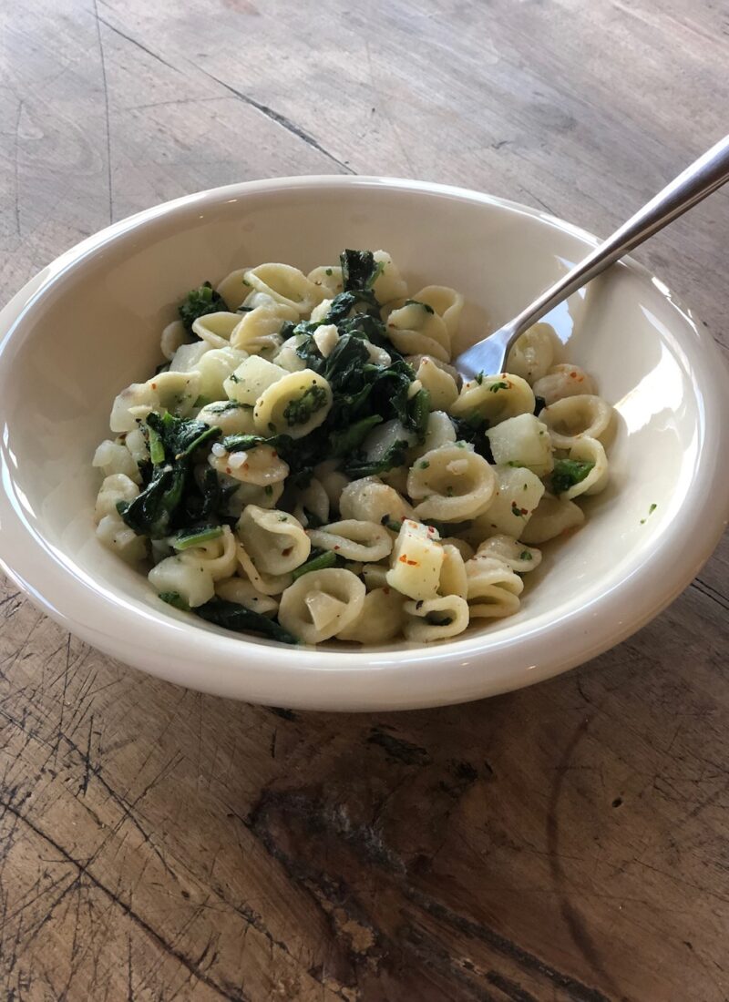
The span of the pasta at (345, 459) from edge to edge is 0.15 metres.
